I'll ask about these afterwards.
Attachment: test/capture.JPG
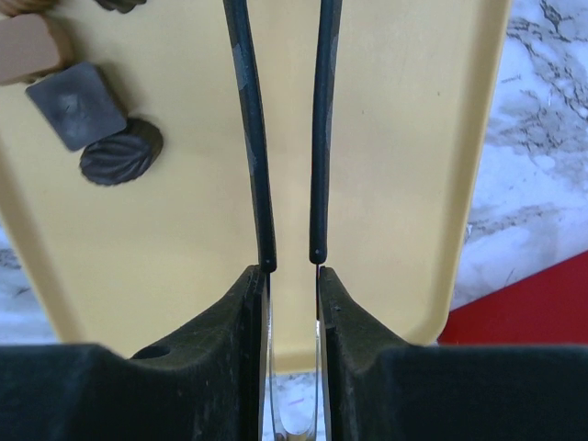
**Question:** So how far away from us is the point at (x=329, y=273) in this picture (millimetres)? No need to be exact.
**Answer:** Approx. 132 mm

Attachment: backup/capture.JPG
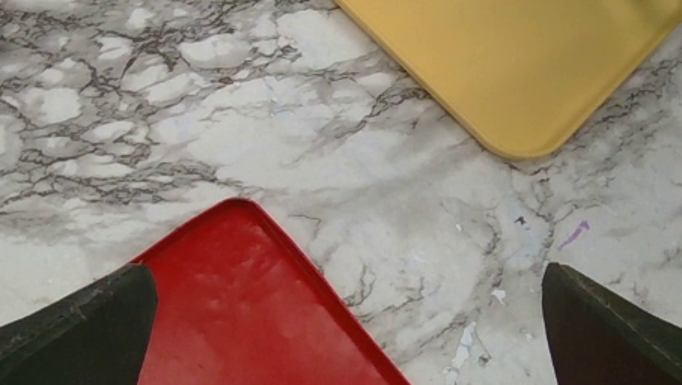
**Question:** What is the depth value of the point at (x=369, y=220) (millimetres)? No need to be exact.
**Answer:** Approx. 364 mm

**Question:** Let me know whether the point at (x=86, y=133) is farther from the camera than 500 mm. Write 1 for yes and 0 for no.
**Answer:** 0

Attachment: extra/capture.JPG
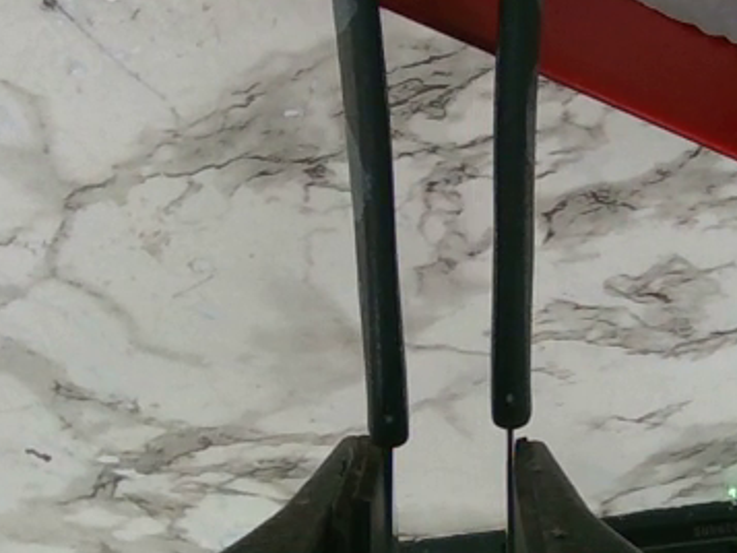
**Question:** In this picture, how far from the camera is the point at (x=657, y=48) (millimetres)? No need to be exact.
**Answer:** Approx. 160 mm

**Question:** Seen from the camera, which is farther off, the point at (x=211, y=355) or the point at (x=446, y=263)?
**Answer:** The point at (x=211, y=355)

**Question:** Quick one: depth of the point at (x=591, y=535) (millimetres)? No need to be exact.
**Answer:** Approx. 95 mm

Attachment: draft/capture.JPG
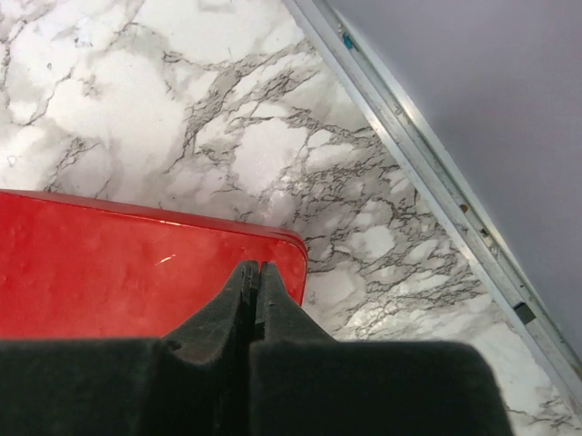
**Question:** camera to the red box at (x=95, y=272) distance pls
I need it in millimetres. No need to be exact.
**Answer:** Approx. 208 mm

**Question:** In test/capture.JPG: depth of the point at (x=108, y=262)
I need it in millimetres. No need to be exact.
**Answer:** Approx. 210 mm

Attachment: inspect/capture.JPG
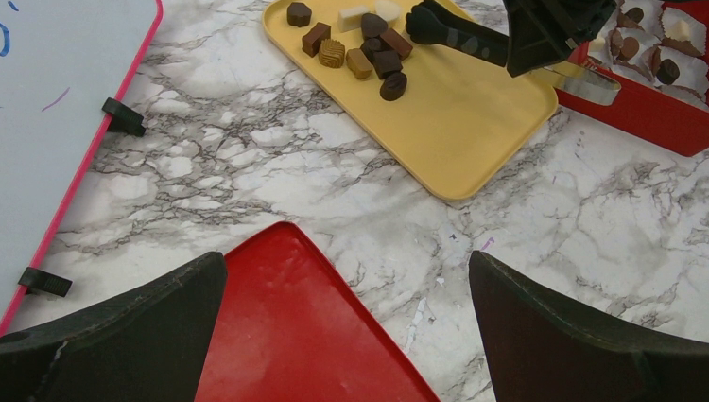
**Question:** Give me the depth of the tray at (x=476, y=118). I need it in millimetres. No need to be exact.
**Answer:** Approx. 457 mm

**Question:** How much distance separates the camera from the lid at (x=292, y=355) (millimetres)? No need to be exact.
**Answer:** Approx. 329 mm

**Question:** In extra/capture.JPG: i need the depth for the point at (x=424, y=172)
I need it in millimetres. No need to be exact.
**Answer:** Approx. 236 mm

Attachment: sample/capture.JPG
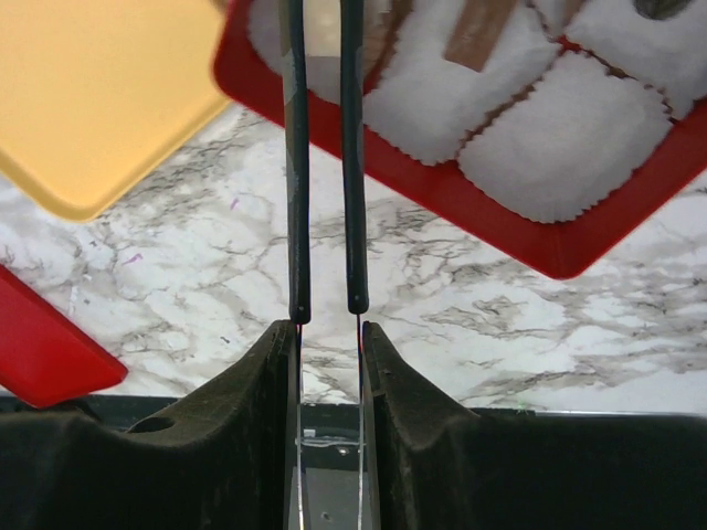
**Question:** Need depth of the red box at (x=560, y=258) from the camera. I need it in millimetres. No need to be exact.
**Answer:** Approx. 247 mm

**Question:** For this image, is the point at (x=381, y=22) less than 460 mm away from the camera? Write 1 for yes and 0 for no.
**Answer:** 1

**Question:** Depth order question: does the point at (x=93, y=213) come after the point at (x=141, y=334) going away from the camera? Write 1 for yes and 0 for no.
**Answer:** 0

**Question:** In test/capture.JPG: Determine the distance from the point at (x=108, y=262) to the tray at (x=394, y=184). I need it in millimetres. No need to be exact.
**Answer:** Approx. 153 mm

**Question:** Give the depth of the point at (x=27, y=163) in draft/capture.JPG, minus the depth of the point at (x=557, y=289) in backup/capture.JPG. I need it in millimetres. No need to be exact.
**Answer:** 139 mm

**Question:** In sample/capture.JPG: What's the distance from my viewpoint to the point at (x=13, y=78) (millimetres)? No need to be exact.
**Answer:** Approx. 300 mm

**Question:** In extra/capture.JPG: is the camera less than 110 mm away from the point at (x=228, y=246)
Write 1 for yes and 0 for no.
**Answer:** 0

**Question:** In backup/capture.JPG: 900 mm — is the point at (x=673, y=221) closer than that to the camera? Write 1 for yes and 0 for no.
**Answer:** 1

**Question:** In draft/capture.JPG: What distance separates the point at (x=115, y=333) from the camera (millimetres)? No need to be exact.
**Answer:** Approx. 208 mm

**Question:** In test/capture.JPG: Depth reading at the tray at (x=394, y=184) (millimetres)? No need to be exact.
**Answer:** Approx. 200 mm

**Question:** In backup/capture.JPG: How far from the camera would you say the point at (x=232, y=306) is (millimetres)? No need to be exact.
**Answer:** Approx. 337 mm

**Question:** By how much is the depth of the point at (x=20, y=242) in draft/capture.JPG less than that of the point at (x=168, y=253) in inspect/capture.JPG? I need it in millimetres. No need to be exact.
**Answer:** 140 mm

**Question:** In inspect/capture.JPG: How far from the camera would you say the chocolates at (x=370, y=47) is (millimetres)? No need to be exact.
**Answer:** Approx. 453 mm

